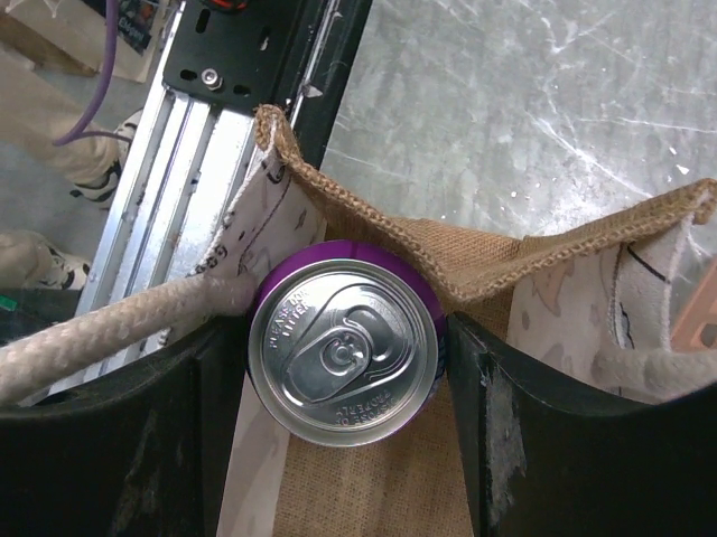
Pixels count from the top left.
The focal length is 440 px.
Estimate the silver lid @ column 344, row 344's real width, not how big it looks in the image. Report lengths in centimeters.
5.4 cm
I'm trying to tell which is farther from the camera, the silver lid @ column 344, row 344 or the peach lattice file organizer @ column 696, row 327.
The peach lattice file organizer
